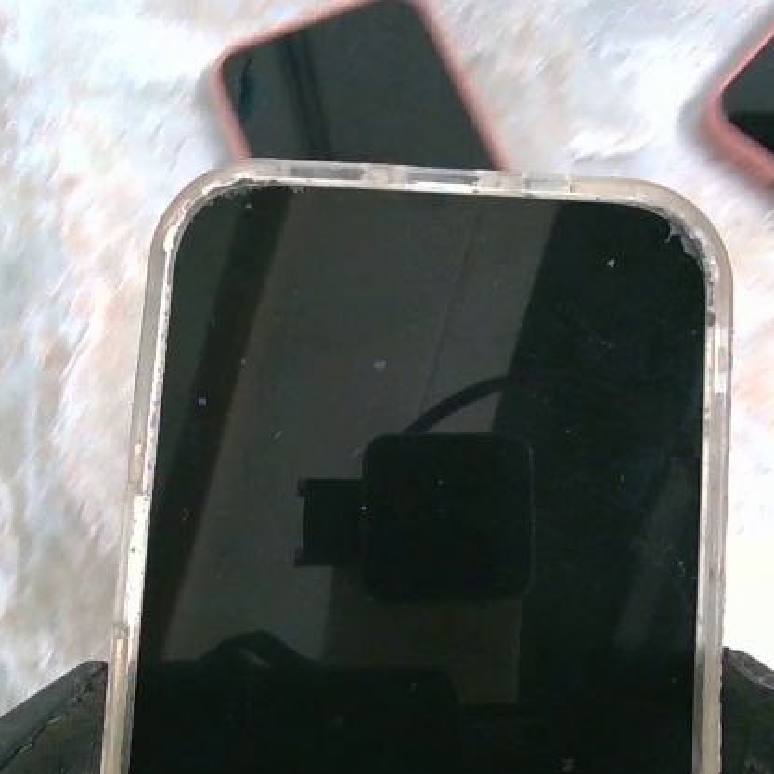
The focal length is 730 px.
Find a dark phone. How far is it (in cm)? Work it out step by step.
Location: (355, 84)
Edge pixels: (220, 73), (463, 86)
Size in pixels = sqrt((463 - 220)^2 + (86 - 73)^2) = 243 px
Real size: about 7.6 cm
Depth = focal length * real size / size in pixels = 730 * 7.6 / 243 = 22.8 cm
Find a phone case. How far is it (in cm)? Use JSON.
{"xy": [251, 175], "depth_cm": 9.7}
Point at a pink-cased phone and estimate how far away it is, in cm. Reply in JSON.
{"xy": [231, 125], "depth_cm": 22.2}
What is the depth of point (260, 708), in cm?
8.7
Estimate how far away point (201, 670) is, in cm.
8.7
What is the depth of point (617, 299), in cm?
9.2
